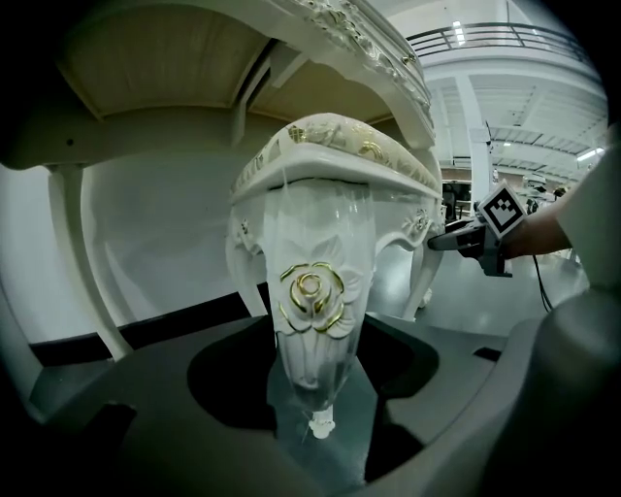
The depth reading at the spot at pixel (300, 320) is 6.6 cm.
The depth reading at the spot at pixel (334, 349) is 6.6 cm.
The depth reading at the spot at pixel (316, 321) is 6.5 cm.
